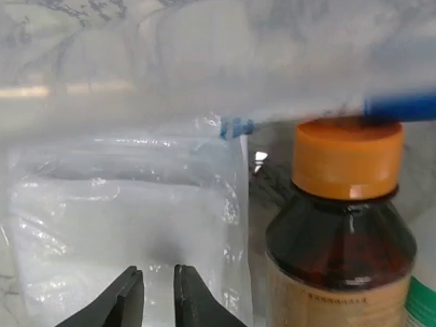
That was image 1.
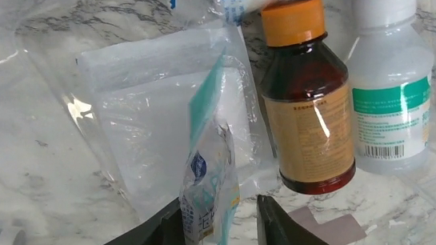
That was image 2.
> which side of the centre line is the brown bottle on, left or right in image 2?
Right.
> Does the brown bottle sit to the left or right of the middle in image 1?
Right.
